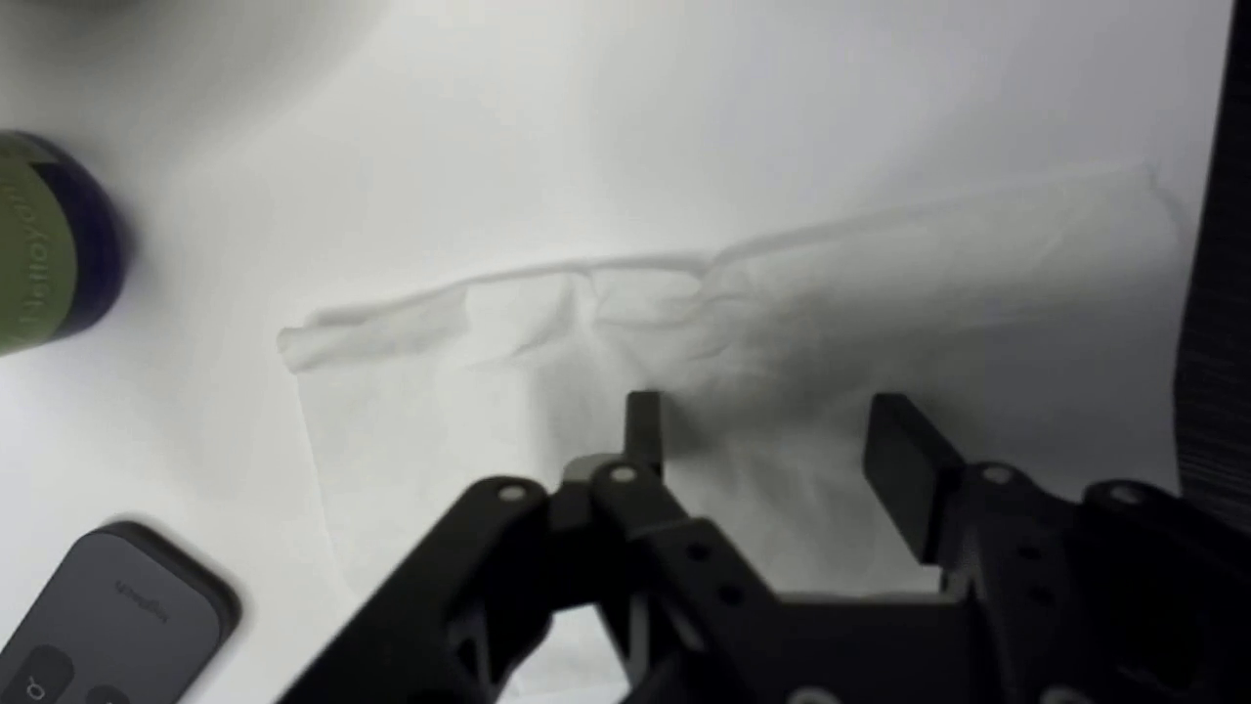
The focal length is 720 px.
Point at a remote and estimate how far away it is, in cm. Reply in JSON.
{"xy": [117, 637], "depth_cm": 19.8}
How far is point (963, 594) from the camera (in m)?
0.104
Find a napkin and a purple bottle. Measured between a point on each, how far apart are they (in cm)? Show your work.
Napkin: at (410, 430), depth: about 18.4 cm
Purple bottle: at (59, 243), depth: about 15.6 cm
Gap in the image plane: about 8.0 cm
Depth gap = 18.4 - 15.6 = 2.8 cm
Distance = sqrt(gap in the image plane^2 + depth gap^2) = sqrt(8.0^2 + 2.8^2) = 8.5 cm
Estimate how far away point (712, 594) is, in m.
0.088
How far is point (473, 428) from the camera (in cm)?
18.3
